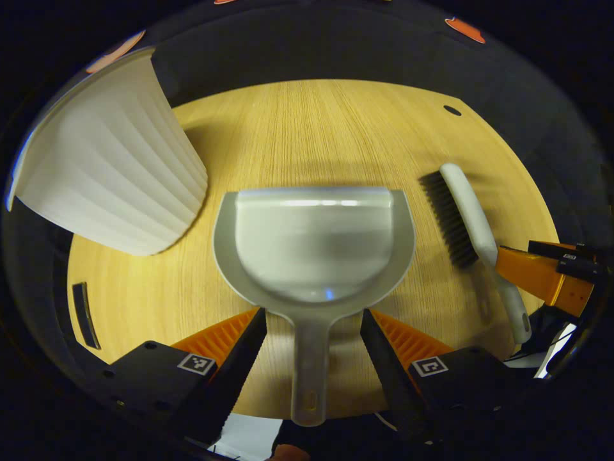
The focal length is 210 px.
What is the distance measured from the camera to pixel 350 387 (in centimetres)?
14.4

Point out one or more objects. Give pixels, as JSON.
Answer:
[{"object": "dustpan", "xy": [313, 246]}, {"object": "desktop", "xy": [317, 134]}, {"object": "white garbage bin", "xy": [112, 176]}]

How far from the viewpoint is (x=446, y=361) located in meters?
0.062

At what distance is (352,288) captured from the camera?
185 millimetres

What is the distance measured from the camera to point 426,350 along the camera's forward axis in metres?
0.080

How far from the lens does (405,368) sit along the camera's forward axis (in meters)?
0.070

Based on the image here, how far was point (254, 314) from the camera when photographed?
0.431ft

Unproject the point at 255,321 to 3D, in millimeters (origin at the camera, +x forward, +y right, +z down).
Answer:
(124, -35, 70)

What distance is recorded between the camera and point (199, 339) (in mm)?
93

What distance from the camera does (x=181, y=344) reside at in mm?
84

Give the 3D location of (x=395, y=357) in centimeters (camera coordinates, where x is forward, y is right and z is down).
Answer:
(8.0, 4.6, 7.5)
